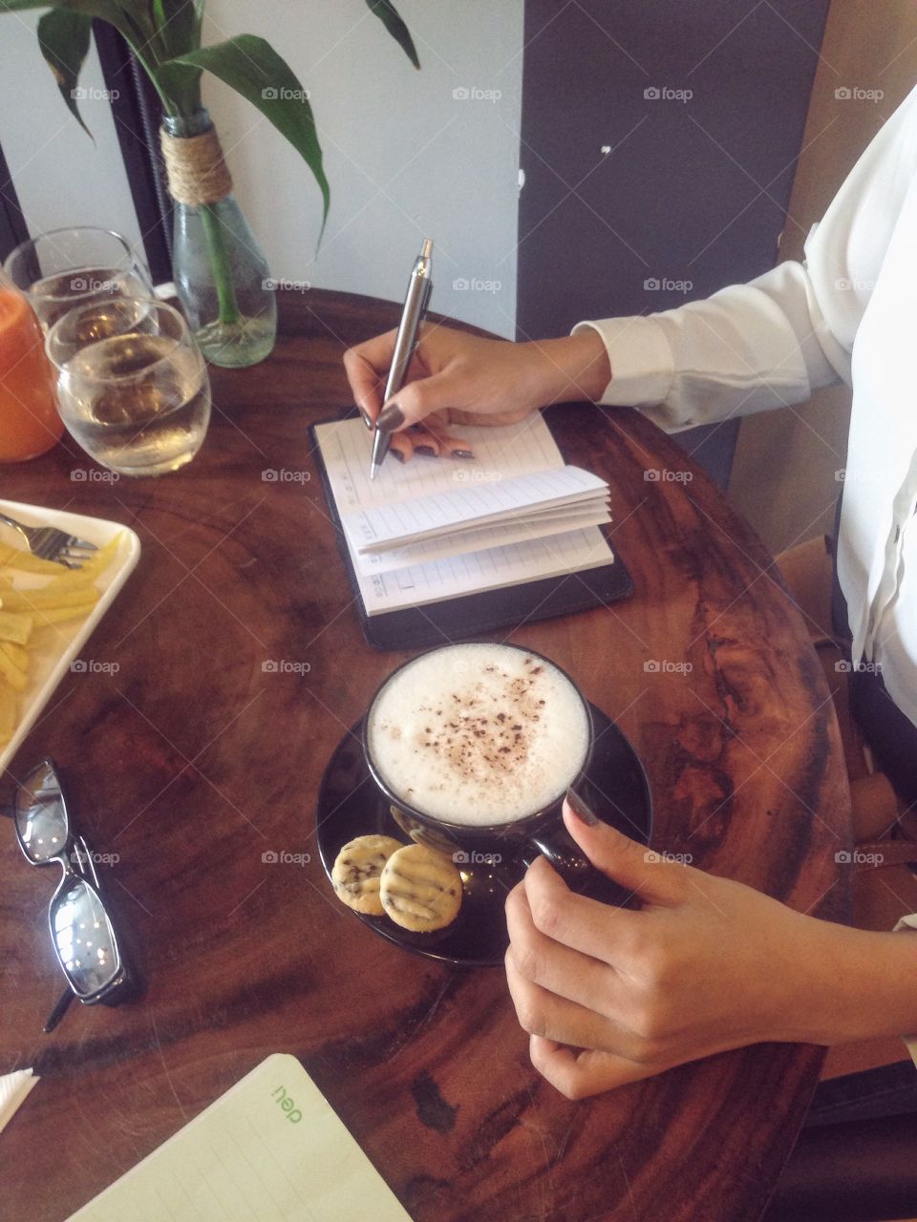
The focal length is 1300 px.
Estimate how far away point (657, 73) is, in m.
0.948
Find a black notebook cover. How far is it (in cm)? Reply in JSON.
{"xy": [480, 601], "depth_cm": 68.9}
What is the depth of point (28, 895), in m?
0.583
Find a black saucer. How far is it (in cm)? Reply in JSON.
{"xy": [480, 881], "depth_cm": 56.7}
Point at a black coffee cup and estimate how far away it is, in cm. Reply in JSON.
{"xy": [511, 832], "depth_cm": 52.5}
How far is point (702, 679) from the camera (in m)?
0.646
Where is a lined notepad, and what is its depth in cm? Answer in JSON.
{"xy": [463, 514], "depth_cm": 68.9}
